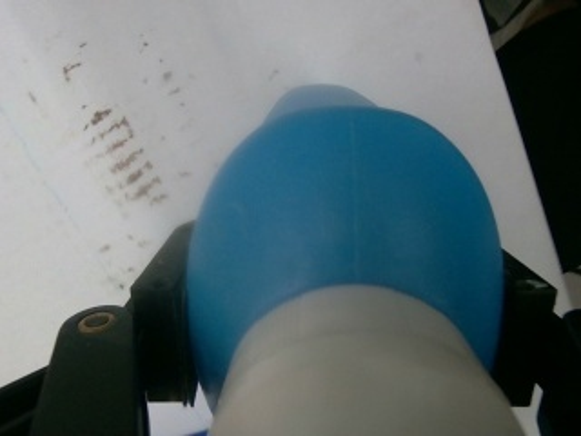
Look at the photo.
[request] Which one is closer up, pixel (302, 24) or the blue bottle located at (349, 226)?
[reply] The blue bottle located at (349, 226)
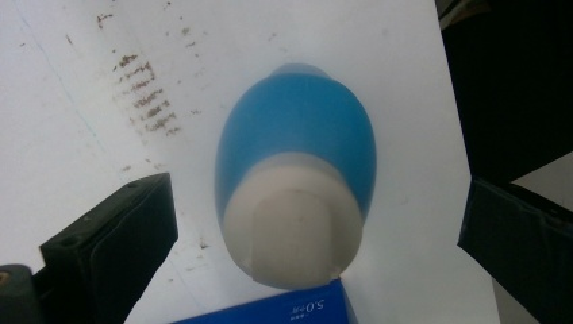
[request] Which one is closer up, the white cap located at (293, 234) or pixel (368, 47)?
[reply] The white cap located at (293, 234)
